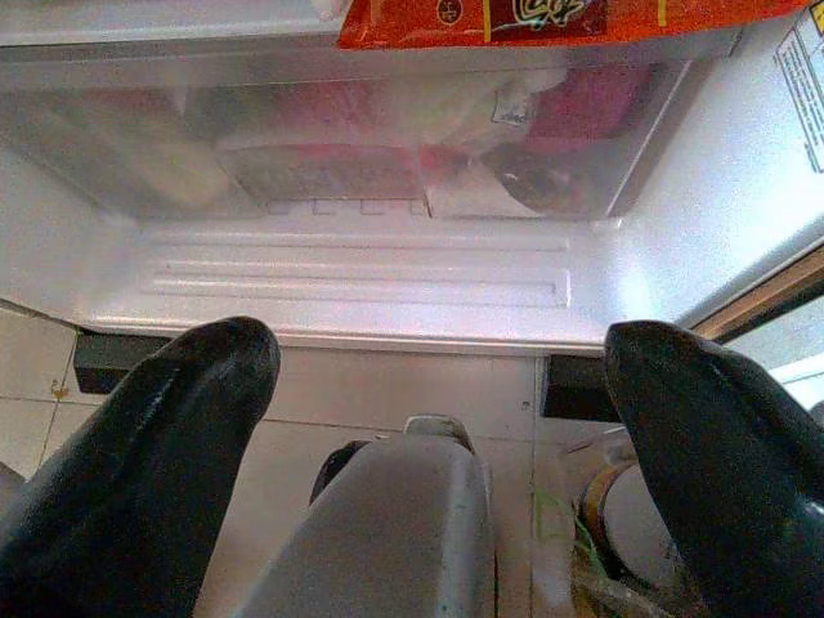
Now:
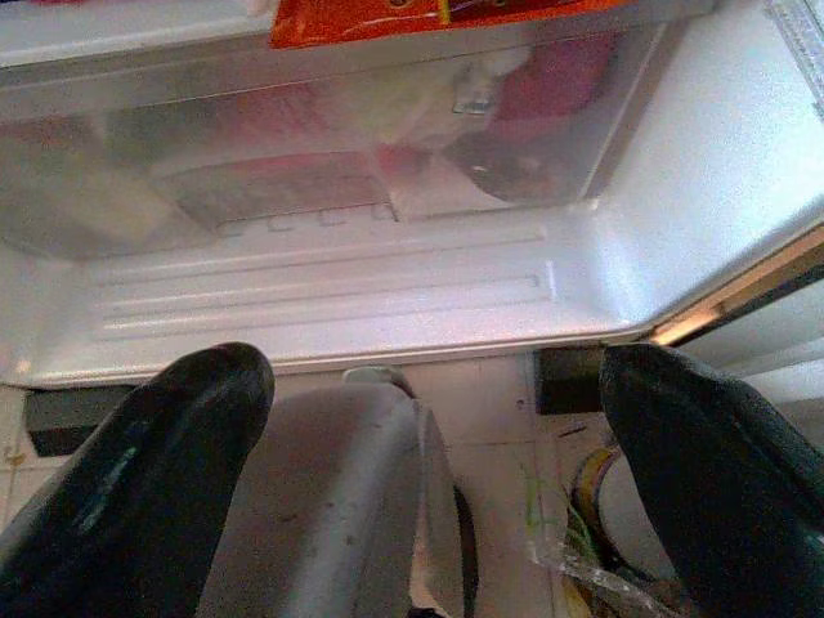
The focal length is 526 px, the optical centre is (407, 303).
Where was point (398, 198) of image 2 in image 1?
[434, 196]
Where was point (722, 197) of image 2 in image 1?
[730, 225]
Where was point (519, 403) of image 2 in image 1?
[525, 404]
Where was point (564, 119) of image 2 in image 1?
[594, 138]
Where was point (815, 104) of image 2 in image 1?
[807, 146]
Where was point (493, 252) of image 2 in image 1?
[517, 257]
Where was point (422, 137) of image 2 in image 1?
[462, 141]
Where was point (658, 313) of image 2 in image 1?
hidden
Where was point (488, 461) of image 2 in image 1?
[488, 454]
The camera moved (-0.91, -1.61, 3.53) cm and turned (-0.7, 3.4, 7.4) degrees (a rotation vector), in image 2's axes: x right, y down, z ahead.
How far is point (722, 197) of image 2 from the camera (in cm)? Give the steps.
In image 1: (730, 225)
Lens distortion: small
With the camera's turn undone = (730, 225) rotated by (0.7, -3.4, -7.4) degrees = (677, 183)
Shift in x = 677 - 722 = -45 px
Pixels from centre = 677 - 407 = 270 px
Depth = (focal length * move right - pixels from centre * move ahead) / shift = (526 * (-0.91) - 270 * 3.53) / (-45) = (-478.66 - 953.1) / (-45) = -1431.76 / (-45) = 31.8 cm
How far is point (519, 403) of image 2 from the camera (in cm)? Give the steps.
In image 1: (525, 404)
Lens distortion: small
With the camera's turn undone = (525, 404) rotated by (0.7, -3.4, -7.4) degrees = (504, 382)
Shift in y = 382 - 403 = -21 px
Pixels from centre = 382 - 303 = 79 px
Depth = (focal length * move down - pixels from centre * move ahead) / shift = (526 * (-1.61) - 79 * 3.53) / (-21) = (-846.86 - 278.87) / (-21) = -1125.73 / (-21) = 53.6 cm
